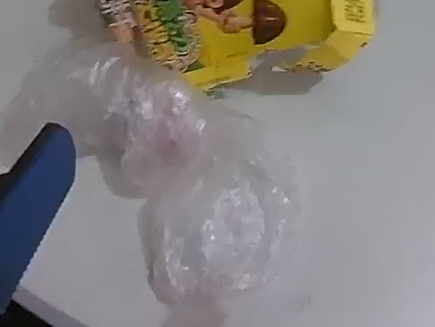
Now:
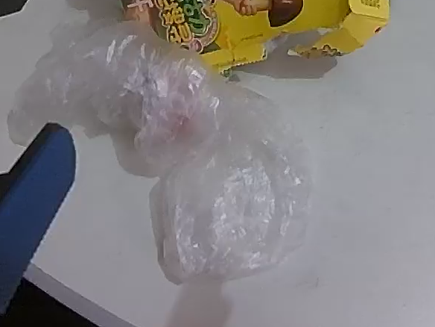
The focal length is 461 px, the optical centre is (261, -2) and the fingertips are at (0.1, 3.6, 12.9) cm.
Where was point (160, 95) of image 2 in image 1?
[146, 117]
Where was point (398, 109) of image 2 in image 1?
[386, 122]
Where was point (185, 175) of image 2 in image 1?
[172, 197]
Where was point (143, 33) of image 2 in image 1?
[126, 55]
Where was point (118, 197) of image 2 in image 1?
[106, 219]
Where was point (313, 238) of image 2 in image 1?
[304, 258]
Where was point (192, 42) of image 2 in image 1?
[175, 61]
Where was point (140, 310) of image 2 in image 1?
out of view
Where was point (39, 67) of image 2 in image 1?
[21, 88]
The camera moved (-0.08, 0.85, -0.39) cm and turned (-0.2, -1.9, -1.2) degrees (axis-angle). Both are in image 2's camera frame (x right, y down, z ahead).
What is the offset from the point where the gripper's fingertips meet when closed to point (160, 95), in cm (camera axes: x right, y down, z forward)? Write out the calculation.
In image 1: (146, 117)
Lens distortion: too large to triangulate
Depth ≈ 23.1 cm
Right of the camera ≈ -5.2 cm
Down from the camera ≈ 5.0 cm
Offset = (right, down, depth) - fingertips = (-5.2, 5.0, 23.1) - (0.1, 3.6, 12.9) = (-5.3, 1.4, 10.2) cm
Would closing now pinch that exact spot? no
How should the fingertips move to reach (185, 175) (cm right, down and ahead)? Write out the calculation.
In image 1: (172, 197)
Lens distortion: too large to triangulate
Depth ≈ 22.0 cm
Right of the camera ≈ -3.9 cm
Down from the camera ≈ 9.0 cm
Offset = (right, down, depth) - fingertips = (-3.9, 9.0, 22.0) - (0.1, 3.6, 12.9) = (-4.0, 5.4, 9.1) cm
Would closing now pinch that exact spot? no
